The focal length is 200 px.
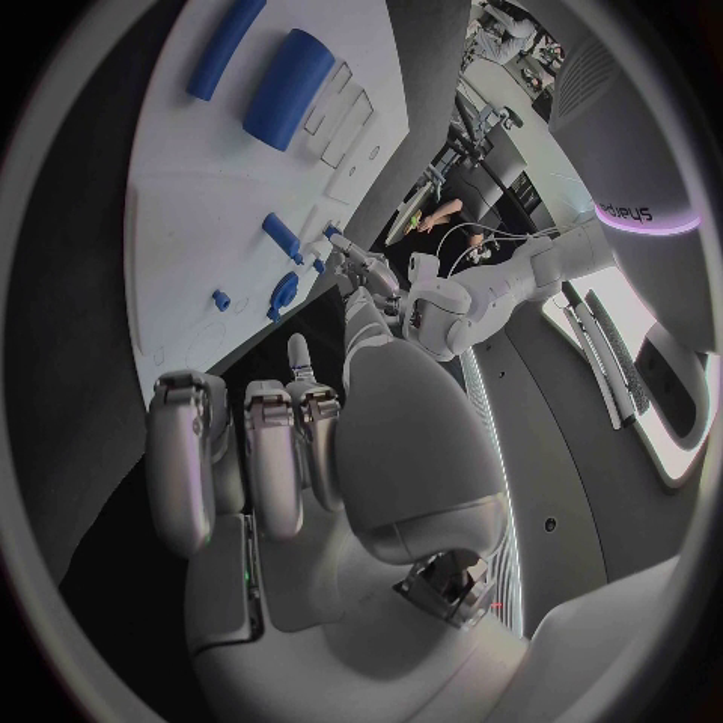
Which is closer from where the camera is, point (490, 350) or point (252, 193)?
point (252, 193)

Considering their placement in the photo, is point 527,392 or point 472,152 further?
point 527,392

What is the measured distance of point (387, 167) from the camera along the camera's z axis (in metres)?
0.358

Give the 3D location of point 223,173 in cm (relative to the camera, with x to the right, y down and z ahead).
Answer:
(-9.0, -10.2, 9.9)

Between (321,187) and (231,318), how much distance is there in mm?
176

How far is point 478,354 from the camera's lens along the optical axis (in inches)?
93.50

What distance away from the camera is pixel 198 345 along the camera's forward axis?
0.194 m

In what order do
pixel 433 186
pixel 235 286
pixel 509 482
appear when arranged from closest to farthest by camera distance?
pixel 235 286 → pixel 509 482 → pixel 433 186

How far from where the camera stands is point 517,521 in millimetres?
968

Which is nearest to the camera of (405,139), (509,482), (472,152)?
(405,139)

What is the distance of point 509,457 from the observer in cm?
129.9

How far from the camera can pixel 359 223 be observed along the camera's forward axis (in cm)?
46.7

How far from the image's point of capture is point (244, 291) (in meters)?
0.206

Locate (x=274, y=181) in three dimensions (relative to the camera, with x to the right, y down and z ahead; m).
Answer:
(-0.072, -0.128, 0.147)

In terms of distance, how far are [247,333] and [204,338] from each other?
11.0 centimetres

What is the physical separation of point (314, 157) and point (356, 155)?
78 millimetres

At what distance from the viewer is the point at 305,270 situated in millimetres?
364

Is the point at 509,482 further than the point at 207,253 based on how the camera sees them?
Yes

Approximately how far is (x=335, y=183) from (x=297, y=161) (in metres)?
0.086

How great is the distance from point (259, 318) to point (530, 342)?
2366 mm

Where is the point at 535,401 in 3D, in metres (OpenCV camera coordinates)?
(1.529, 0.282, 1.315)

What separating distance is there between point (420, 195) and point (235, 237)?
5.797 feet

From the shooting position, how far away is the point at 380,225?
25.69 inches
